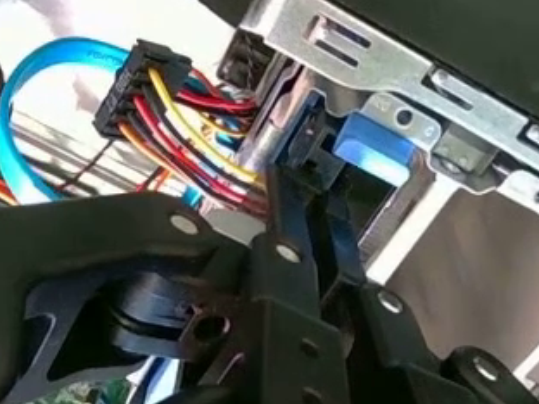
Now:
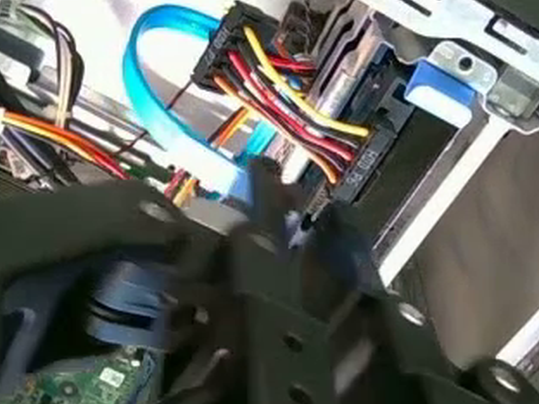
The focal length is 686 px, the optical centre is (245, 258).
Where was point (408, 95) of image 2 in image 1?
[337, 150]
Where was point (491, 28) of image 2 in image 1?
[429, 80]
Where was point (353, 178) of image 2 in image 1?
hidden
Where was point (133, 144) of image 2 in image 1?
[79, 176]
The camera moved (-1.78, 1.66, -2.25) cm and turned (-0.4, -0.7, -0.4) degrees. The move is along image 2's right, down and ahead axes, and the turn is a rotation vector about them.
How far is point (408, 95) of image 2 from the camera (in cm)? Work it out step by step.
Match in image 1: (337, 150)
Lens distortion: small
Corrected for the turn = (337, 150) rotated by (0.4, 0.7, 0.4) degrees = (346, 146)
Shift in x = 346 - 408 = -62 px
Pixels from centre = 346 - 245 = 101 px
Depth = (focal length * move right - pixels from centre * move ahead) / shift = (686 * (-1.78) - 101 * (-2.25)) / (-62) = (-1221.08 - (-227.25)) / (-62) = -993.83 / (-62) = 16.0 cm
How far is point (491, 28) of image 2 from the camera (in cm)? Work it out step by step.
Match in image 1: (429, 80)
Lens distortion: small
Corrected for the turn = (429, 80) rotated by (0.4, 0.7, 0.4) degrees = (440, 76)
Shift in x = 440 - 491 = -51 px
Pixels from centre = 440 - 245 = 195 px
Depth = (focal length * move right - pixels from centre * move ahead) / shift = (686 * (-1.78) - 195 * (-2.25)) / (-51) = (-1221.08 - (-438.75)) / (-51) = -782.33 / (-51) = 15.3 cm
